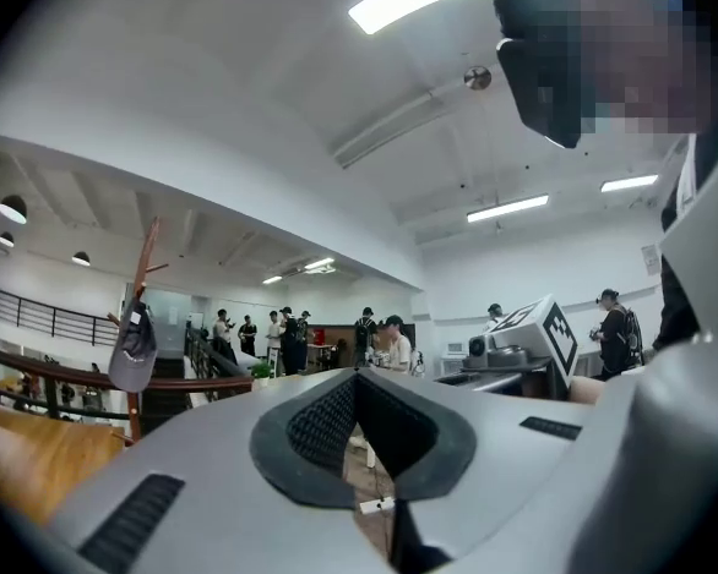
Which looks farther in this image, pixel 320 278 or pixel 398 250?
pixel 320 278

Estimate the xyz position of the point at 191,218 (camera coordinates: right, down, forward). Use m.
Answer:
(-3.470, -1.387, 2.902)

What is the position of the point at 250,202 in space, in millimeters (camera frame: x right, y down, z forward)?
(-802, -619, 1172)

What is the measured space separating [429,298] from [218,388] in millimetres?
3659

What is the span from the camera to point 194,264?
14.045ft

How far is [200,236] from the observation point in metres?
3.606

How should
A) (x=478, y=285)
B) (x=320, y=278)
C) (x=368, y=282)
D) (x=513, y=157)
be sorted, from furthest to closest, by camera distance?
(x=320, y=278) → (x=368, y=282) → (x=478, y=285) → (x=513, y=157)

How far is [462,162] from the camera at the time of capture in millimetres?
1973

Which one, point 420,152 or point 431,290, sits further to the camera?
point 431,290

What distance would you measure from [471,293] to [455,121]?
2.856 metres

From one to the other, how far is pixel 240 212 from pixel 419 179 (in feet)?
7.916

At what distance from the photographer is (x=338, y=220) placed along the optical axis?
1.950 metres

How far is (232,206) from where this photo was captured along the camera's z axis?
41.59 inches

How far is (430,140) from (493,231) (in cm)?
228.3

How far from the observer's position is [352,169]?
227.3cm

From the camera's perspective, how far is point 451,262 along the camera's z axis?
3.539 metres

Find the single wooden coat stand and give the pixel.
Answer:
(145, 257)

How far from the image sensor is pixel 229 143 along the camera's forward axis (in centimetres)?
104.9
